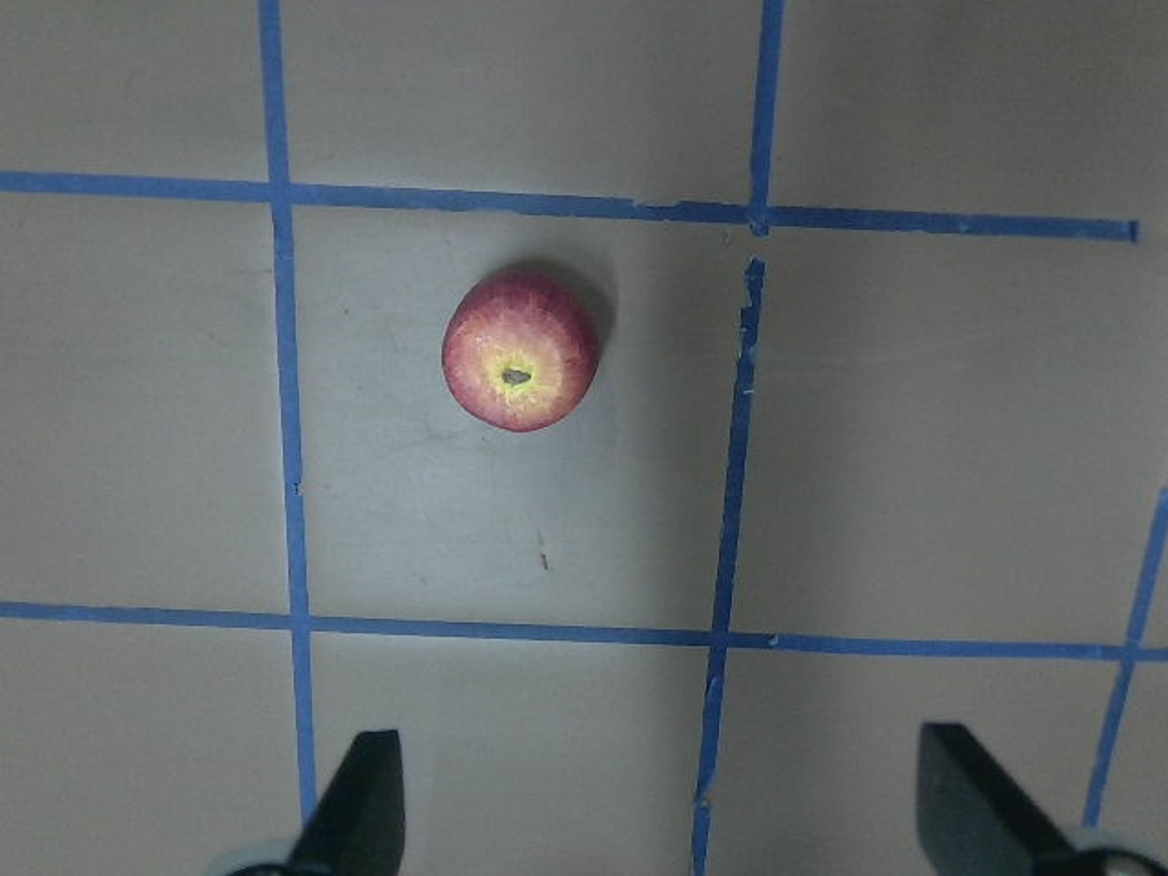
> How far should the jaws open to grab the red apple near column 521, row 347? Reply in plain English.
The real width of the red apple near column 521, row 347 is roughly 6.8 cm.
